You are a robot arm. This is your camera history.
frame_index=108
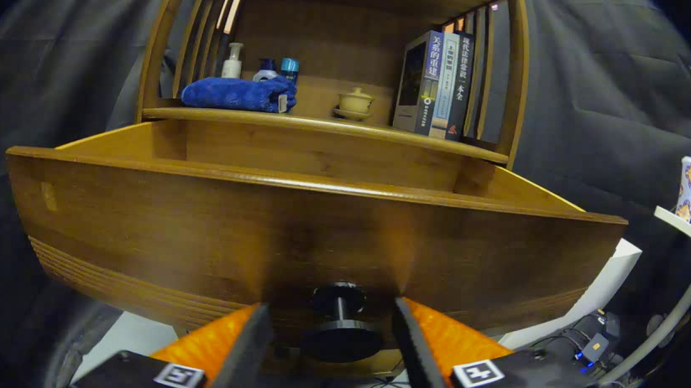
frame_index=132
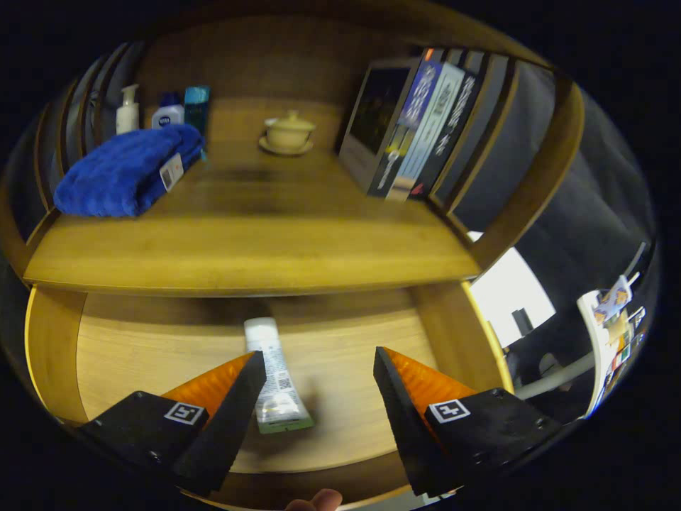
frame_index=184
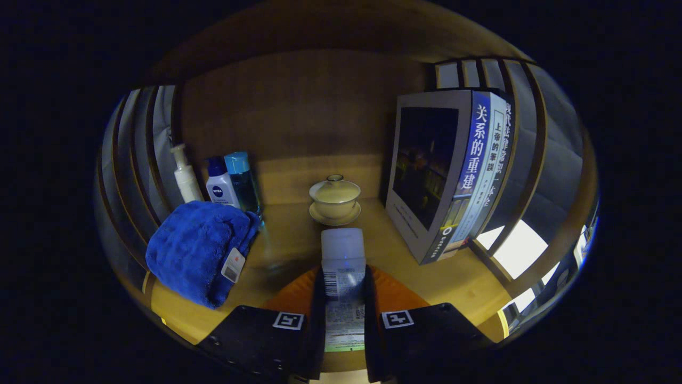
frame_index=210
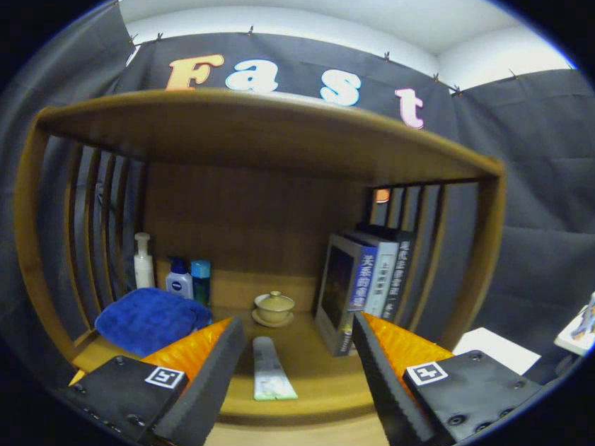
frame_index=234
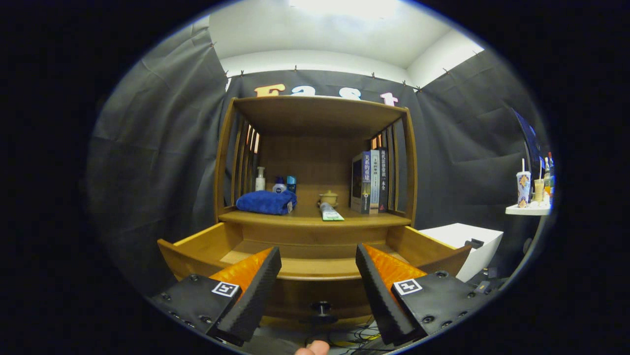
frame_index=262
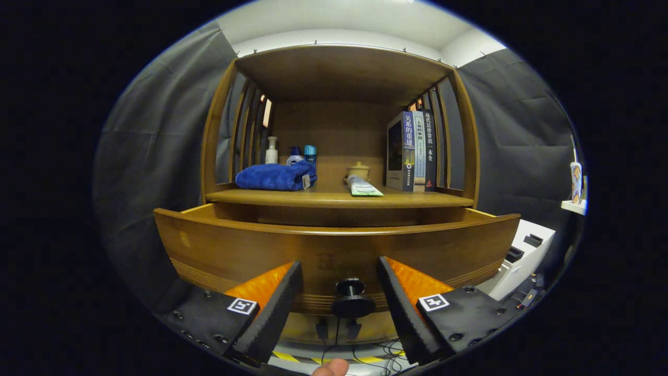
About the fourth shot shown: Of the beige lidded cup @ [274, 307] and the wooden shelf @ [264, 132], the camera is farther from the beige lidded cup.
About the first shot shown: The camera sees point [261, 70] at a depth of 58.0 cm.
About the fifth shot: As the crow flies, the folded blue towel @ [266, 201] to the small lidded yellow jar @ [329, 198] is 27.6 cm.
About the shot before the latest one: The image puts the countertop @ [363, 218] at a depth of 46.9 cm.
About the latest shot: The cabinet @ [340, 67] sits 34.1 cm from the camera.
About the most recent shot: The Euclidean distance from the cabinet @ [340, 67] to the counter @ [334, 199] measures 41.1 cm.
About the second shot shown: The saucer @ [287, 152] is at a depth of 33.7 cm.
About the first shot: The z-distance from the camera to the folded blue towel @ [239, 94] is 40.7 cm.
